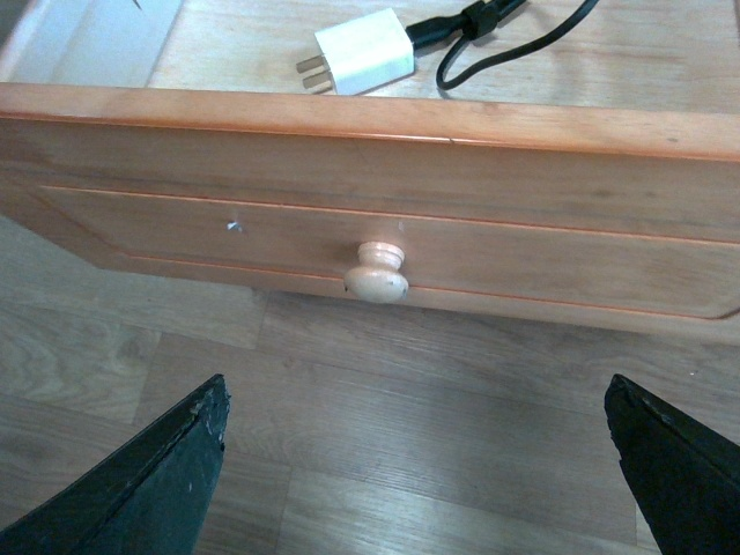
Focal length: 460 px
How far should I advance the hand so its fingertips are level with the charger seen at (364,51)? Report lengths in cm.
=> Roughly 19.9 centimeters.
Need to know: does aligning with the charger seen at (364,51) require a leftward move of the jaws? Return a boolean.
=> True
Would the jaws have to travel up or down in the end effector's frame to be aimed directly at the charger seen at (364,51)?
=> Up.
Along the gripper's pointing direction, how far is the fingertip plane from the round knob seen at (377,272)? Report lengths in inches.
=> Roughly 2.9 inches.
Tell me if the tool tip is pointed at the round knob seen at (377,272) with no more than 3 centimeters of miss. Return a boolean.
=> True
